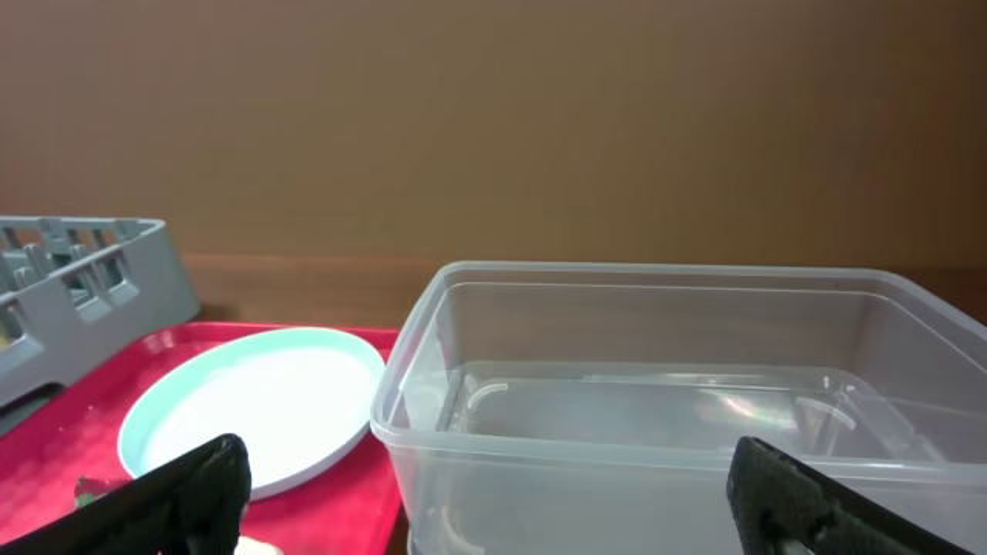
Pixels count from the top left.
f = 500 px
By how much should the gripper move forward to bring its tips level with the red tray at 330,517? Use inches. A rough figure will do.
5 inches
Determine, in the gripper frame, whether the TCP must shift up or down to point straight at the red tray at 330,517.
down
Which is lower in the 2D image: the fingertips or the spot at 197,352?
the fingertips
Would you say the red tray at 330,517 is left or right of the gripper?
left
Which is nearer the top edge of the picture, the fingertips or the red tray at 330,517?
the fingertips
